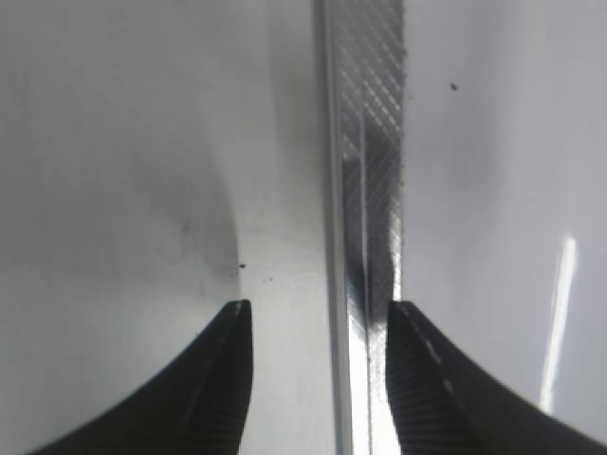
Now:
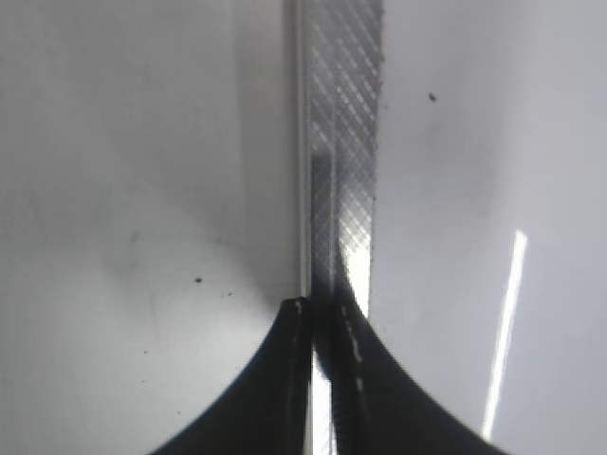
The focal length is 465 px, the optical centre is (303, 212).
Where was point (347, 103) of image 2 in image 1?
[374, 95]
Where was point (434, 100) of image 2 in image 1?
[455, 89]
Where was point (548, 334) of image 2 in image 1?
[574, 313]
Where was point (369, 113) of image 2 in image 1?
[394, 104]
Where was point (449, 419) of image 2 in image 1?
on the gripper
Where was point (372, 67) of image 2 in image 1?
[395, 62]
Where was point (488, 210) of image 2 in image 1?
[509, 191]
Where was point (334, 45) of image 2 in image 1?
[360, 41]
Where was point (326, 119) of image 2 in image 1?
[355, 108]
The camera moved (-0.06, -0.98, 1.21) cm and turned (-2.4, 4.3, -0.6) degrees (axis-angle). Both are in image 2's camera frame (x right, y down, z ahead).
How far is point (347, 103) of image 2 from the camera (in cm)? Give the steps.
In image 1: (374, 95)
Lens distortion: small
With the camera's turn undone = (374, 95) rotated by (2.4, -4.3, 0.6) degrees = (341, 76)
Disparity in y = 76 - 103 = -27 px
Pixels from centre = 76 - 212 = -136 px
Depth = (focal length * move down - pixels from centre * move ahead) / disparity = (465 * (-0.98) - (-136) * 1.21) / (-27) = (-455.7 - (-164.56)) / (-27) = -291.14 / (-27) = 10.8 cm
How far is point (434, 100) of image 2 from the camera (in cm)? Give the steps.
In image 1: (455, 89)
Lens distortion: small
With the camera's turn undone = (455, 89) rotated by (2.4, -4.3, 0.6) degrees = (420, 72)
Disparity in y = 72 - 100 = -28 px
Pixels from centre = 72 - 212 = -140 px
Depth = (focal length * move down - pixels from centre * move ahead) / disparity = (465 * (-0.98) - (-140) * 1.21) / (-28) = (-455.7 - (-169.4)) / (-28) = -286.3 / (-28) = 10.2 cm
